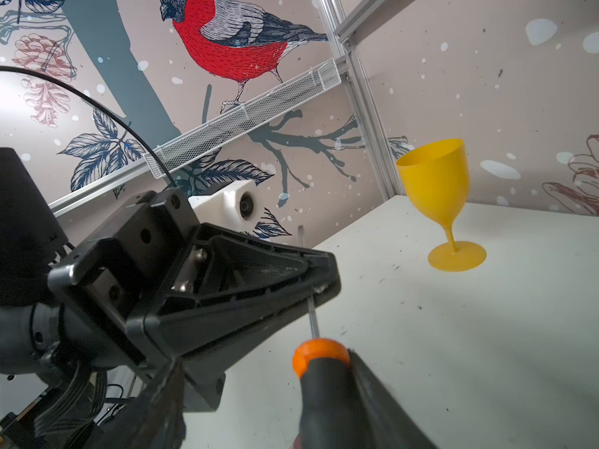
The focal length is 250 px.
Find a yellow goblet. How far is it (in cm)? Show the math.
Location: (434, 167)
Edge pixels: (428, 144), (454, 271)
Size in pixels = √((454 − 428)² + (271 − 144)²) = 130 px
Actual size ≈ 18.4 cm
Distance = focal length × actual size ÷ size in pixels = 250 × 18.4 ÷ 130 = 35.4 cm
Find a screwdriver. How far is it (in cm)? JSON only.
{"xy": [331, 426], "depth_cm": 6.8}
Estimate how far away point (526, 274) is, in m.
0.32
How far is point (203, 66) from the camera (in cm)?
59.6
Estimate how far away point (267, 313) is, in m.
0.11
